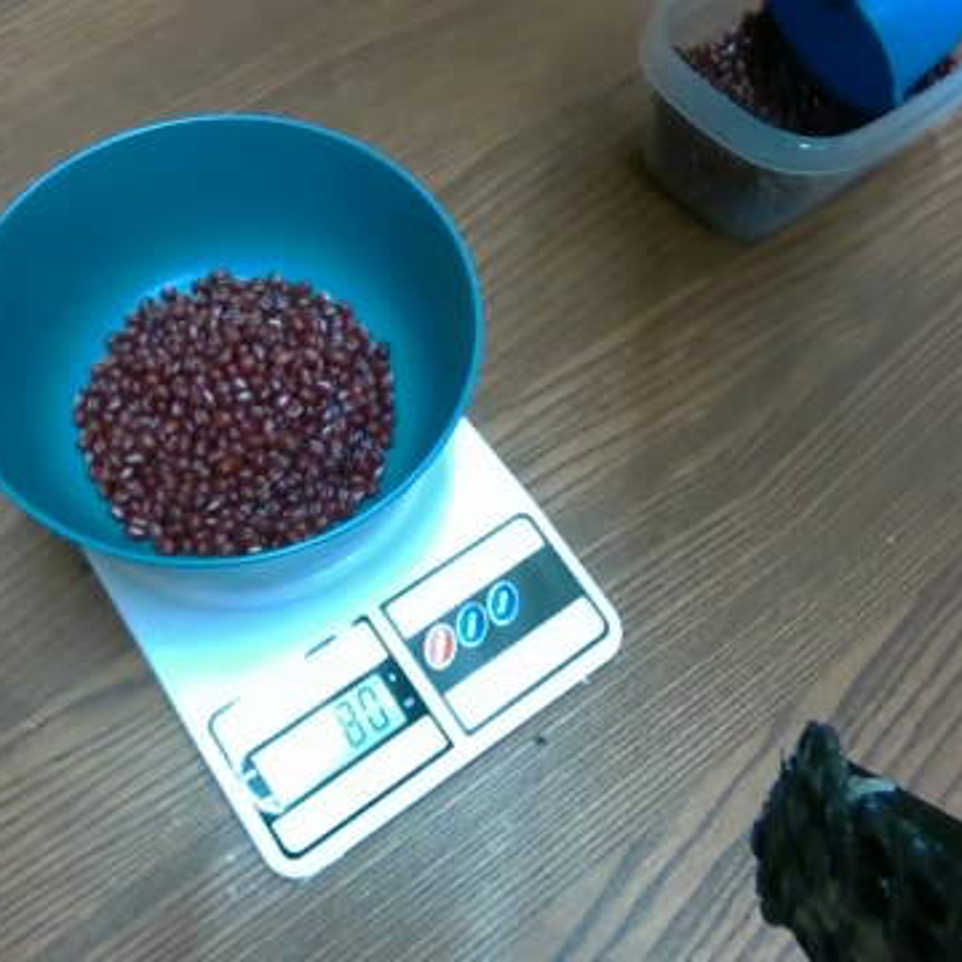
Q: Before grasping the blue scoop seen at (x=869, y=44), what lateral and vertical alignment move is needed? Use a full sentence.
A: To face the blue scoop seen at (x=869, y=44) head-on, the hand should translate 8.1 inches right and 3.1 inches up.
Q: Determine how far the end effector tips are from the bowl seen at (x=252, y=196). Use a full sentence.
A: The bowl seen at (x=252, y=196) lies roughly 10.9 inches from the fingertips.
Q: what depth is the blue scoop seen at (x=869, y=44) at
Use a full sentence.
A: The depth of the blue scoop seen at (x=869, y=44) is 13.9 inches.
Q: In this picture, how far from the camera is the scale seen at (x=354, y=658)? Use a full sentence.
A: The camera sees the scale seen at (x=354, y=658) at a depth of 12.2 inches.
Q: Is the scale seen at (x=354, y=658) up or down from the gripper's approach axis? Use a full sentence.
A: For pointing at the scale seen at (x=354, y=658), the required vertical shift in the gripper's frame is down.
